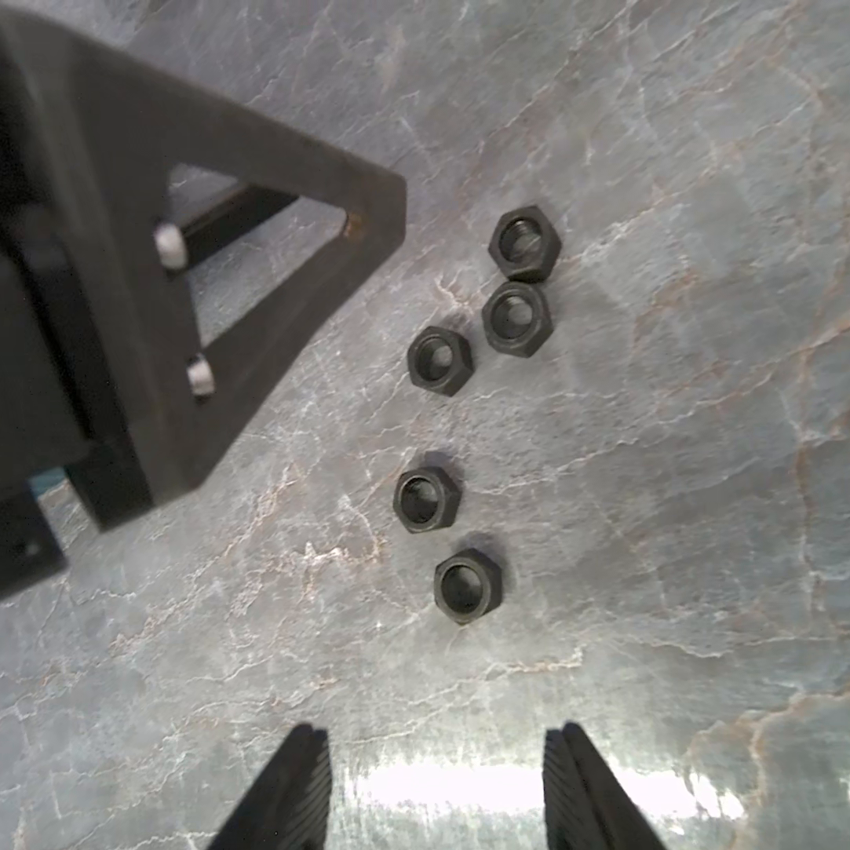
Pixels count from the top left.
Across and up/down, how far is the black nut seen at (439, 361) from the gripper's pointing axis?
0.1 inches to the right, 1.3 inches up

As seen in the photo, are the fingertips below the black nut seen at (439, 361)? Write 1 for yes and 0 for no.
1

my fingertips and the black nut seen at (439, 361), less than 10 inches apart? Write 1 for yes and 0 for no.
1

